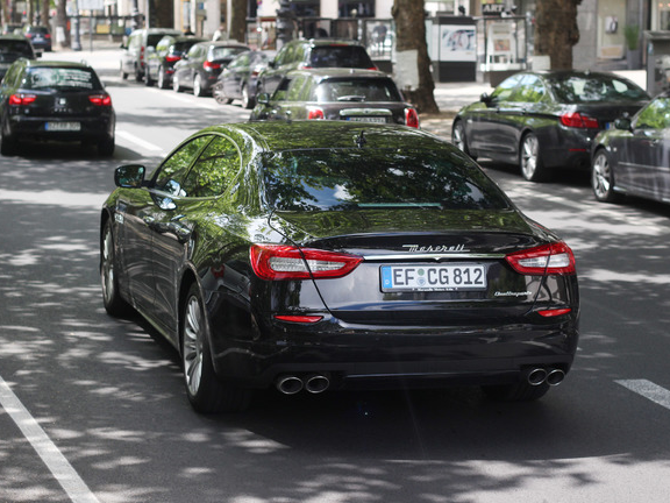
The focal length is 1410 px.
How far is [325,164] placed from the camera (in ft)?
23.3

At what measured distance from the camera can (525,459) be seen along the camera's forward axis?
244 inches

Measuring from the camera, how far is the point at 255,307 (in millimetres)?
6257

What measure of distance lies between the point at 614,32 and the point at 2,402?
47.3 m

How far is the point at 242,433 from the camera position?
660 centimetres

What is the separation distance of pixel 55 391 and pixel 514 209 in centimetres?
258

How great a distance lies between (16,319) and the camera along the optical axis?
9.34 meters

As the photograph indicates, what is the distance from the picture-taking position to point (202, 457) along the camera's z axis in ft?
20.4

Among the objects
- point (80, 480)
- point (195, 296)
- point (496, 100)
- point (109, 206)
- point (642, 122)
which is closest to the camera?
point (80, 480)

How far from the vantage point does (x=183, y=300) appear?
7244 mm

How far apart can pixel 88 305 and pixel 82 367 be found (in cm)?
192

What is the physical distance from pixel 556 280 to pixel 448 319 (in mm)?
601

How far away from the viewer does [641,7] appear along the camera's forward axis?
170 ft

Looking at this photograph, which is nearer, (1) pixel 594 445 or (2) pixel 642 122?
(1) pixel 594 445

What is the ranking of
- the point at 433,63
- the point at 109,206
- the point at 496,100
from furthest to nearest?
the point at 433,63 > the point at 496,100 > the point at 109,206

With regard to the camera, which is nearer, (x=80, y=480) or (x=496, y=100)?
(x=80, y=480)

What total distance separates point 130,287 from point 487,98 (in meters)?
12.5

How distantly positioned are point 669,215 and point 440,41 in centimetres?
2796

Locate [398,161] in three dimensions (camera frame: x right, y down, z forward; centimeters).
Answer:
(32, -46, 722)

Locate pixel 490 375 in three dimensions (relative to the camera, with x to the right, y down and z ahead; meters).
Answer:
(0.70, 0.56, 6.35)

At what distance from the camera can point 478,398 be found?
7.34m

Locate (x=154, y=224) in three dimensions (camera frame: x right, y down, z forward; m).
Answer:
(-1.01, -0.15, 7.90)
